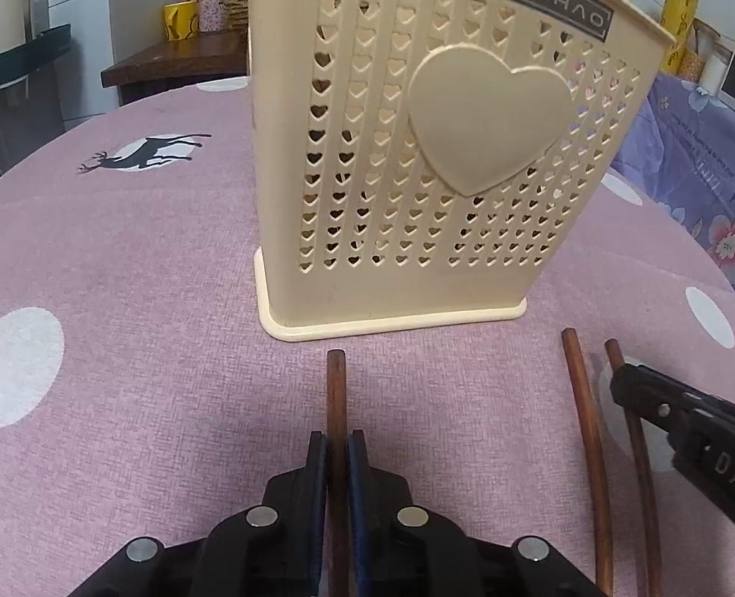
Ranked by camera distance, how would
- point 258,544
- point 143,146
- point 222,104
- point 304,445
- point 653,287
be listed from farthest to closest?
point 222,104 > point 143,146 > point 653,287 > point 304,445 > point 258,544

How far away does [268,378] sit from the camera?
14.2 cm

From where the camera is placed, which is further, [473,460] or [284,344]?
[284,344]

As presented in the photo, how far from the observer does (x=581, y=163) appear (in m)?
0.121

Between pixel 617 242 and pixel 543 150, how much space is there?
225 mm

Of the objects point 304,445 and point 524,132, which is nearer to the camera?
point 524,132

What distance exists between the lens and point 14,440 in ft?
0.323

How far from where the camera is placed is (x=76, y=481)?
9.7 centimetres

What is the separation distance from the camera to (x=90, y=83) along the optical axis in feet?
1.891

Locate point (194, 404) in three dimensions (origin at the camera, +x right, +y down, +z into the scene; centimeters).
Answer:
(-6.4, 3.8, 12.9)

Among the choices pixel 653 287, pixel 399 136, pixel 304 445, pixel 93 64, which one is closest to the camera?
pixel 399 136

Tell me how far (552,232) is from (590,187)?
0.027 m

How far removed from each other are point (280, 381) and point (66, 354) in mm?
100

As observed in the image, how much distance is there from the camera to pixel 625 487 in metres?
0.129

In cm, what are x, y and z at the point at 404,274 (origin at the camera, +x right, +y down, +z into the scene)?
(1.4, -0.9, 14.9)

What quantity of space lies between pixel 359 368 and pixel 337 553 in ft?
0.237

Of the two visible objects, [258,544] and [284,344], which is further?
[284,344]

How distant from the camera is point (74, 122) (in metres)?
0.629

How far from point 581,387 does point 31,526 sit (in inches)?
9.37

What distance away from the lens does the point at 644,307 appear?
22.3 centimetres

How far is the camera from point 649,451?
0.473ft

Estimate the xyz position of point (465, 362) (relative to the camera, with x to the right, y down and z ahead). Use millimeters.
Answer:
(43, 27, 163)

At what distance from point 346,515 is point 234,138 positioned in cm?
28.8
